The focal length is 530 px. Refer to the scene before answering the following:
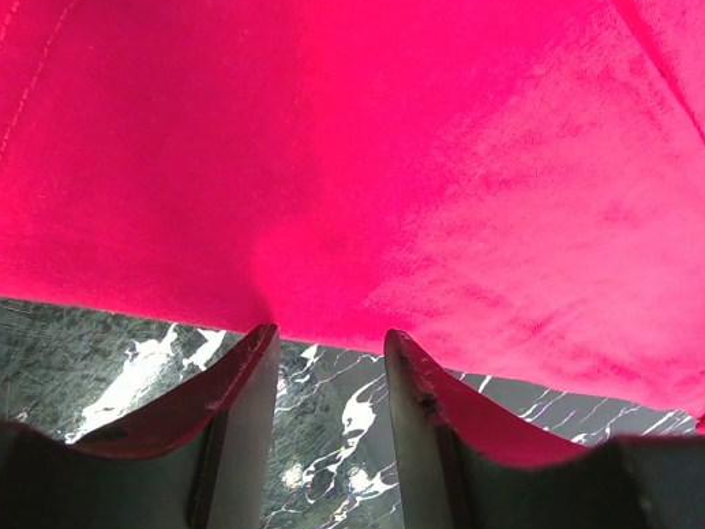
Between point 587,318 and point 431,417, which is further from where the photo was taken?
point 587,318

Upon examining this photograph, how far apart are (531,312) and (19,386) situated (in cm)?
18.3

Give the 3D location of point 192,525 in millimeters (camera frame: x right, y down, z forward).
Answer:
(-20, 32, 64)

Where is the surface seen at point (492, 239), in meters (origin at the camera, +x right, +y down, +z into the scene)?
(0.047, -0.008, 0.180)

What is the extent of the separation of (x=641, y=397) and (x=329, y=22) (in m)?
0.316

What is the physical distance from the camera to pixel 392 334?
141mm

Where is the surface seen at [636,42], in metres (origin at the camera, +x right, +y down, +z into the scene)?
(0.079, -0.062, 0.150)

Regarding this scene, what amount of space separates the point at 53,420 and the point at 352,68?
0.127 metres

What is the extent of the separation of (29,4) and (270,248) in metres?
0.075

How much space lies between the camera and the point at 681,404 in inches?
14.67

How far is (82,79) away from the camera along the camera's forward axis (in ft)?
0.321

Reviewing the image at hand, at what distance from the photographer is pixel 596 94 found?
0.524ft

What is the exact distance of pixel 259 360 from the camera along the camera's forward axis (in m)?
0.112

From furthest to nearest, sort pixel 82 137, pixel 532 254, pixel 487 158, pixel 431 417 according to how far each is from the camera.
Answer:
pixel 532 254, pixel 487 158, pixel 82 137, pixel 431 417

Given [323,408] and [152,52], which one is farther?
[323,408]

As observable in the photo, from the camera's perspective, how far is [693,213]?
0.226 meters

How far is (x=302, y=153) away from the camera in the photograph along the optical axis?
128 mm

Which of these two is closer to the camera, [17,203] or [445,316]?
[17,203]

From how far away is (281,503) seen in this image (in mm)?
246

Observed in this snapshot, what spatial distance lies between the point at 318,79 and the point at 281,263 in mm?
52

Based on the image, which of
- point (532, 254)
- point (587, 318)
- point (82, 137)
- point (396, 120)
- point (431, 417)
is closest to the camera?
point (431, 417)

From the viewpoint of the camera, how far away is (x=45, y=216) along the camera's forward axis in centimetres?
11.1

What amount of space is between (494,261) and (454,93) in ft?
0.234
